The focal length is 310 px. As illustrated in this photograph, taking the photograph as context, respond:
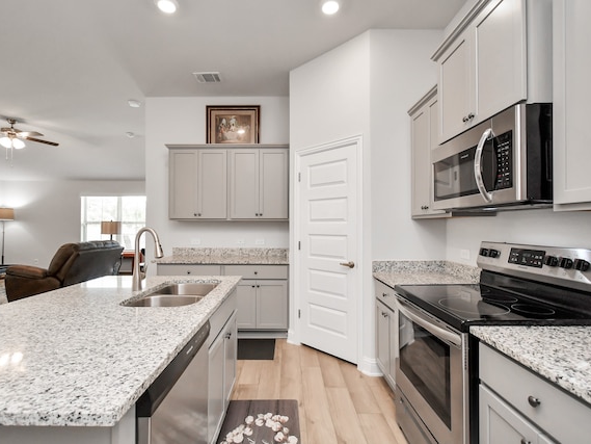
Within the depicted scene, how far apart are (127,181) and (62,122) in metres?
3.43

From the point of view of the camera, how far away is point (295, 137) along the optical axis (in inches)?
132

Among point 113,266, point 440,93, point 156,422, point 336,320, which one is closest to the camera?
point 156,422

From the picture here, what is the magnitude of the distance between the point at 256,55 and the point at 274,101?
38.3 inches

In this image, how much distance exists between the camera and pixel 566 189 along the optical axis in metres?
1.17

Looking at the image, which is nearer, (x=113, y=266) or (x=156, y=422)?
(x=156, y=422)

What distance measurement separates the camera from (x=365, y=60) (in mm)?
2801

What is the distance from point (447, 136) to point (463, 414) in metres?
1.46

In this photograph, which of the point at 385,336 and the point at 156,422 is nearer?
the point at 156,422

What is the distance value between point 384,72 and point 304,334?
8.67 ft

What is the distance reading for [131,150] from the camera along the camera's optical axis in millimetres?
6594

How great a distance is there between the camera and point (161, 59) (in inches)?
126

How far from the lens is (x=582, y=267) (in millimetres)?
1311

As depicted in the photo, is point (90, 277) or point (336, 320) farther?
point (90, 277)

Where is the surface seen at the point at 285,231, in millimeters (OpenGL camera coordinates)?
(-143, -124, -4044)

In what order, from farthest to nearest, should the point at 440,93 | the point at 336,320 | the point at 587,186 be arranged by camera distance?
the point at 336,320 → the point at 440,93 → the point at 587,186

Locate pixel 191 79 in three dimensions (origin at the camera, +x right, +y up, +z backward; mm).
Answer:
(-1251, 1708, -3644)

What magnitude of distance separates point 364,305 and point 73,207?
8.69m

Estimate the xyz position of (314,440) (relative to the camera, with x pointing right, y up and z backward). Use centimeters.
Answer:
(11, -130, -183)

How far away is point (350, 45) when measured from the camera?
2.93 meters

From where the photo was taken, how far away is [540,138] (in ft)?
4.18

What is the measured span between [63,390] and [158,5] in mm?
2785

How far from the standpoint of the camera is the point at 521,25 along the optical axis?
1307 mm
